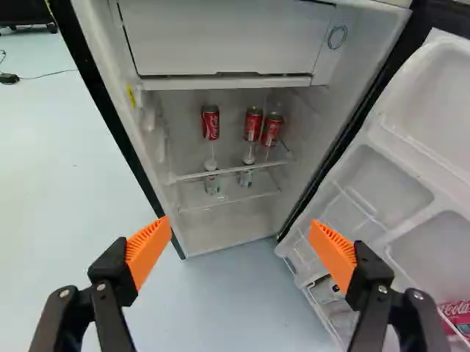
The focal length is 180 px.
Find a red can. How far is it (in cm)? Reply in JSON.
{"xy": [209, 113], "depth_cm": 53.0}
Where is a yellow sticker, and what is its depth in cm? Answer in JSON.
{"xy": [128, 86], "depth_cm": 24.9}
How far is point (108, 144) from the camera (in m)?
1.077
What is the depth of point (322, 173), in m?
0.486
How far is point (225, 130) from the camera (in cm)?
64.2
